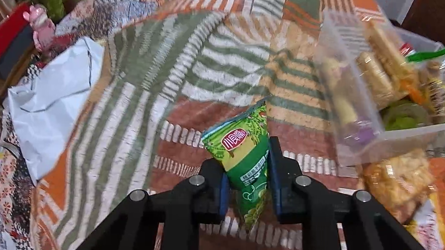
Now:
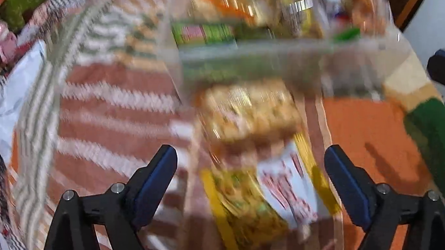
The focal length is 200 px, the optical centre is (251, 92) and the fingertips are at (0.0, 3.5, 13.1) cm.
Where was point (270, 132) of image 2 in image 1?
[420, 193]
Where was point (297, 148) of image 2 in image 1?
[435, 203]
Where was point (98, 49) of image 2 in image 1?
[217, 83]
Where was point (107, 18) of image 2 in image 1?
[221, 43]
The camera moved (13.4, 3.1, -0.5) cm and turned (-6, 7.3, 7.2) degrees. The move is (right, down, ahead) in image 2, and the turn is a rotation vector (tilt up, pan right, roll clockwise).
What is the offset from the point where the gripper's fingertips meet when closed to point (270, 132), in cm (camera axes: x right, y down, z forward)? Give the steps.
Match in image 1: (420, 193)
Lens distortion: too large to triangulate
Depth ~ 14.6 cm
Right of the camera = (x - centre x) * depth / focal length = (270 - 251) * 14.6 / 200 = 1.4 cm
Down from the camera = (y - centre y) * depth / focal length = (132 - 92) * 14.6 / 200 = 2.9 cm
From the fingertips = (right, down, depth) - fingertips = (1.4, 2.9, 14.6) - (0.0, 3.5, 13.1) = (1.4, -0.6, 1.5) cm
Between the fingers? no
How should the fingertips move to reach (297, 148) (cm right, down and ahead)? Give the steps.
Match in image 1: (435, 203)
Lens distortion: too large to triangulate
Depth ~ 13.4 cm
Right of the camera ~ 3.2 cm
Down from the camera ~ 3.9 cm
From the fingertips = (right, down, depth) - fingertips = (3.2, 3.9, 13.4) - (0.0, 3.5, 13.1) = (3.2, 0.4, 0.3) cm
Between the fingers? maybe
